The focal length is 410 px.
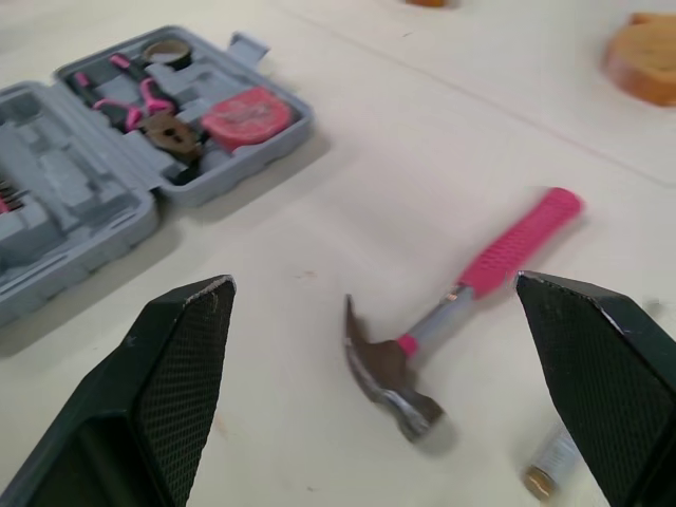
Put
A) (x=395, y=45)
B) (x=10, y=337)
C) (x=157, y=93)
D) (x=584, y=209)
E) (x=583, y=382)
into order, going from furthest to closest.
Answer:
(x=395, y=45), (x=157, y=93), (x=584, y=209), (x=10, y=337), (x=583, y=382)

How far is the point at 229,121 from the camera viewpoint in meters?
0.29

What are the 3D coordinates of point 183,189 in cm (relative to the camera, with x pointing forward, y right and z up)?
(25.5, -9.8, 4.0)

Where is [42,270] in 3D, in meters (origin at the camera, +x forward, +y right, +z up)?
(0.216, -0.158, -0.009)

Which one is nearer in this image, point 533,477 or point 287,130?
point 533,477

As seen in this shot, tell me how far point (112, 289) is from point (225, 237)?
6.9 cm

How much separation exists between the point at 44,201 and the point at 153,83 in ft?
0.43

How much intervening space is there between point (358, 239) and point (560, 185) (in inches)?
5.78

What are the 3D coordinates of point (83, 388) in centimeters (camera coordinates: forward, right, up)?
(6.0, -3.8, -2.0)

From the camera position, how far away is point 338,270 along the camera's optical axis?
0.24 m

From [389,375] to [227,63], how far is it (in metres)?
0.30

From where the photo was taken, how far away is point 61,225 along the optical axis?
0.802 ft

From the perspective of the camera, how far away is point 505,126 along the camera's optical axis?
1.056 ft

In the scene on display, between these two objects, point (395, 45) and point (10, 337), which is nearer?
point (10, 337)

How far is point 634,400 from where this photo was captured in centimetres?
6.3

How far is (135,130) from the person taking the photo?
29.6 cm

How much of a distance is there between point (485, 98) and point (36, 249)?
341 millimetres

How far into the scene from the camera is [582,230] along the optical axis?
0.26m

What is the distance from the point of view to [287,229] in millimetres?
258

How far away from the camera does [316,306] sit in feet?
0.74

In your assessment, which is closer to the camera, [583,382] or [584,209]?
[583,382]

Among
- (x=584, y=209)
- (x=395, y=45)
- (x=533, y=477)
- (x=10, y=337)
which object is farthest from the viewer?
(x=395, y=45)

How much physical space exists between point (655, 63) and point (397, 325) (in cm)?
33.1
